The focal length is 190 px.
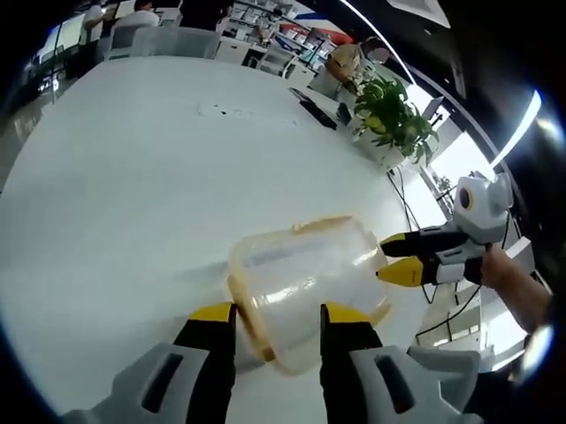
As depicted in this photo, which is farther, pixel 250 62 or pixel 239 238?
pixel 250 62

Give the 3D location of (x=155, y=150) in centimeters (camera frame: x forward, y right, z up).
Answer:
(21.2, -17.9, 9.8)

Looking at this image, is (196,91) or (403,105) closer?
(196,91)

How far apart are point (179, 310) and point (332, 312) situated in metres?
0.132

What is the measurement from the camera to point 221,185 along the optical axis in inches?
9.33

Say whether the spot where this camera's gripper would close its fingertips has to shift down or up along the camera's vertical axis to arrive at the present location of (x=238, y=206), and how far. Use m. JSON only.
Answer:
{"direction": "up", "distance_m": 0.066}

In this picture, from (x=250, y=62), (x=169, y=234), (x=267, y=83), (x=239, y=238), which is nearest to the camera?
(x=169, y=234)

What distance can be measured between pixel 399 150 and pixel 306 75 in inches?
118.22

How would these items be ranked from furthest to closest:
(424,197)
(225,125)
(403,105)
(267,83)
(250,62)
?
(250,62), (424,197), (267,83), (403,105), (225,125)

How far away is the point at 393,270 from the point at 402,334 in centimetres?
23.2

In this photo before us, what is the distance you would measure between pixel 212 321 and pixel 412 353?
390mm

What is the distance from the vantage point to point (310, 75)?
254.6 centimetres

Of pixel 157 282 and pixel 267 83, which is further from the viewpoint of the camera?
pixel 267 83

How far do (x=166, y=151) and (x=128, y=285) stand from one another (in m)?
0.188

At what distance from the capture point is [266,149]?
0.330 m

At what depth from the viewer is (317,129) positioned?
525mm

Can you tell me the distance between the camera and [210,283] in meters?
0.167

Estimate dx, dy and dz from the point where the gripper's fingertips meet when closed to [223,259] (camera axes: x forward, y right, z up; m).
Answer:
(0.062, -0.057, 0.008)

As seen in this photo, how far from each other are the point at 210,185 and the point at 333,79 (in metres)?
1.408

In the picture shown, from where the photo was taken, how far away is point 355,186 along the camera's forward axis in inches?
16.89

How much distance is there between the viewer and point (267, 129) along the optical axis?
377 mm

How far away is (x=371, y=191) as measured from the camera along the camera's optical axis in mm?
471

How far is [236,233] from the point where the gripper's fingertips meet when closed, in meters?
0.105

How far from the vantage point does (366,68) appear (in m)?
1.019

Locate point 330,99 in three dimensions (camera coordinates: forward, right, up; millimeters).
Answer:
(1026, 330, 789)

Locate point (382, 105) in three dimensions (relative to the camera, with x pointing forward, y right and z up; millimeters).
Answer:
(513, 370, 411)

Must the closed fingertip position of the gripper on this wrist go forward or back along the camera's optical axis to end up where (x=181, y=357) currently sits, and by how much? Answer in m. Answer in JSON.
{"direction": "back", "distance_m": 0.076}
